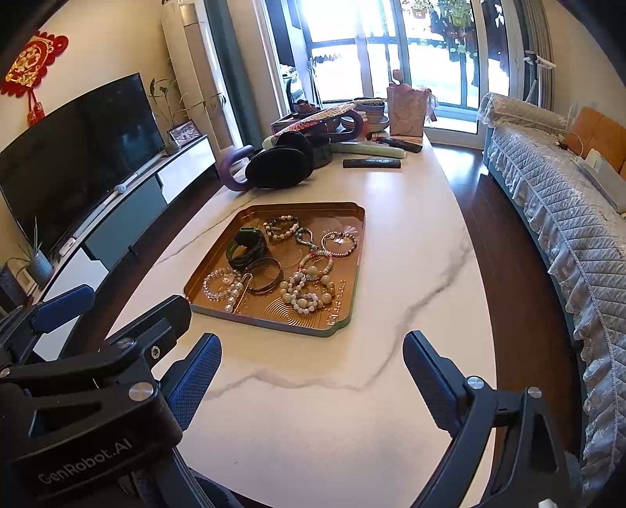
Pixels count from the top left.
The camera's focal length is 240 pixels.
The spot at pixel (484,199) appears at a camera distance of 1.056 m.
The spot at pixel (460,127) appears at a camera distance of 1.698 m.
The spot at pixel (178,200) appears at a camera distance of 1.459 m.
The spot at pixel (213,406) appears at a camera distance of 0.221 m.
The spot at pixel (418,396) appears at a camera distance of 0.198 m.
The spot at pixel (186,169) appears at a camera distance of 1.349 m.
